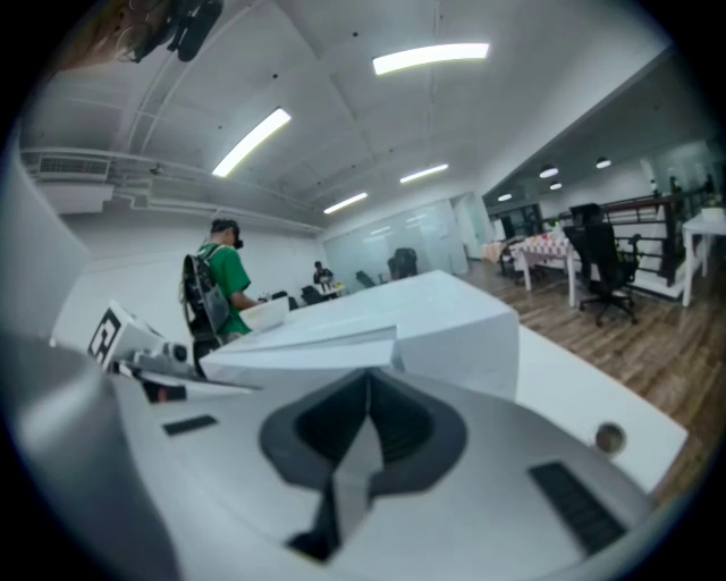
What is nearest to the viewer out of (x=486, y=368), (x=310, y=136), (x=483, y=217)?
(x=486, y=368)

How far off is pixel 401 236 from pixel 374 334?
5139mm

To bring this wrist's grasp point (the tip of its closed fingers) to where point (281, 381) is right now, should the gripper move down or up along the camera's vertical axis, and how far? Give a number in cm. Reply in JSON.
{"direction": "down", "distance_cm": 4.6}

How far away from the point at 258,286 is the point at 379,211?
12.919ft

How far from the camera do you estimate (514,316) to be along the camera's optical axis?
0.102 metres

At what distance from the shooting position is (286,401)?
59 mm

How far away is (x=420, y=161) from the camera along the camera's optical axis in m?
4.163

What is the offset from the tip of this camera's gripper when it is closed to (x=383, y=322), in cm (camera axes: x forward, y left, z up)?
(6.0, -2.3, 1.6)

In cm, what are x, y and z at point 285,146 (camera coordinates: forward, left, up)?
(253.6, 157.8, 263.2)

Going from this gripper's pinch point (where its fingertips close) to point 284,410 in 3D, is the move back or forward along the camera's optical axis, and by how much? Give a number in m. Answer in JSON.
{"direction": "back", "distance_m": 0.054}

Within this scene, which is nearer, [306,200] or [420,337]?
[420,337]

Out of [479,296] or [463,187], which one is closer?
[479,296]

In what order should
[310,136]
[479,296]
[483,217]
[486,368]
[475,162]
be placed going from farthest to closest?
[483,217] > [475,162] > [310,136] > [479,296] > [486,368]

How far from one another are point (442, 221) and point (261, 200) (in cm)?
485.5

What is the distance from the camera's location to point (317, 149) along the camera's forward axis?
115.20 inches

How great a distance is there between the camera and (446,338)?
0.117 metres

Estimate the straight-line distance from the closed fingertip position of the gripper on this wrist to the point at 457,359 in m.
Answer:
0.076

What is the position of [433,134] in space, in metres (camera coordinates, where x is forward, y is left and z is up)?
(3.196, -1.590, 3.662)

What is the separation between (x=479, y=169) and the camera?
11.623 ft

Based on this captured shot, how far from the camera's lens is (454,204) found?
471.0cm

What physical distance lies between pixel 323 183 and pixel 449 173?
3730 millimetres

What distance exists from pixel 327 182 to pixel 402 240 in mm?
2757

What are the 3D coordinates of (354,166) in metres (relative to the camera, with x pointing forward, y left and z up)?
(4.026, 0.370, 3.182)

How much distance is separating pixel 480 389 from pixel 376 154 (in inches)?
197.04

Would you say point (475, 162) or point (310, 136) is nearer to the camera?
point (310, 136)

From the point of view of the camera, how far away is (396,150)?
3.770 metres

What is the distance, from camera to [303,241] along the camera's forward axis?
4899 mm
